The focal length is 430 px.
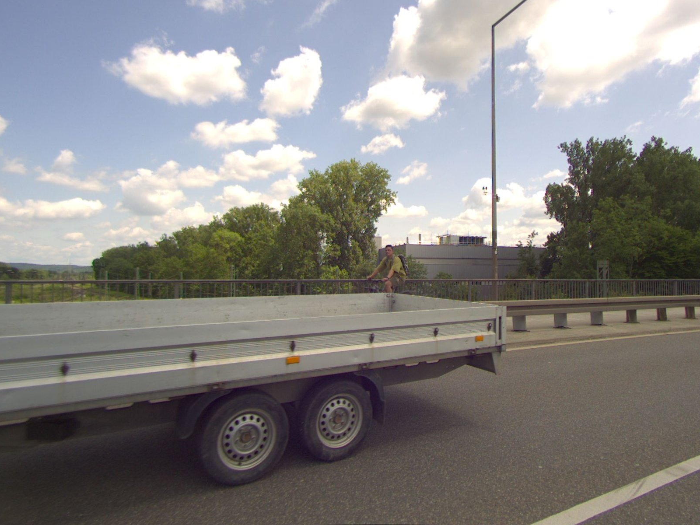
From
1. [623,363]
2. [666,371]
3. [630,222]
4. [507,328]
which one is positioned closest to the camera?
[507,328]

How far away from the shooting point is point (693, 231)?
161 feet

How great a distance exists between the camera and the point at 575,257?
49427mm

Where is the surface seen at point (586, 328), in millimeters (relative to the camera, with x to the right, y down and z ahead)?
(5211, 1390, 9108)

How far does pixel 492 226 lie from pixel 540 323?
8.94 meters

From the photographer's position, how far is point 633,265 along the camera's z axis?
175 feet

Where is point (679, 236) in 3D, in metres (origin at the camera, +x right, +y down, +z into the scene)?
(42.06, -3.16, 52.09)

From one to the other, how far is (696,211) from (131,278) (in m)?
76.1

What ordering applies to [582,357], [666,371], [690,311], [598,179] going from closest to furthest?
[666,371] < [582,357] < [690,311] < [598,179]

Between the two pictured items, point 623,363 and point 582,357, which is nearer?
point 623,363

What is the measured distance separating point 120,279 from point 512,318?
22.8ft

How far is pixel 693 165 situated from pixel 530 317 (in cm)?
8196

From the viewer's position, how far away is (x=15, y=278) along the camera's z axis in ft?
24.2

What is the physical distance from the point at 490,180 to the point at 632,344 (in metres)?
6.37

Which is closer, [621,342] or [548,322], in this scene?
[548,322]

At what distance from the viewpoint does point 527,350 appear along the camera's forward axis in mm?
4430

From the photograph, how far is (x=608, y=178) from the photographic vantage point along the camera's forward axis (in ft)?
230

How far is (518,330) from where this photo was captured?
159 inches

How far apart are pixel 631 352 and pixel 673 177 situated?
79865 mm

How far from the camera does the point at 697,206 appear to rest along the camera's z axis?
59.7m

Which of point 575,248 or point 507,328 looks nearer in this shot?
point 507,328

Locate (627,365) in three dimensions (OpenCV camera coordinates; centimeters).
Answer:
(411, 147, 608)

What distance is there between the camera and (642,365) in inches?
238
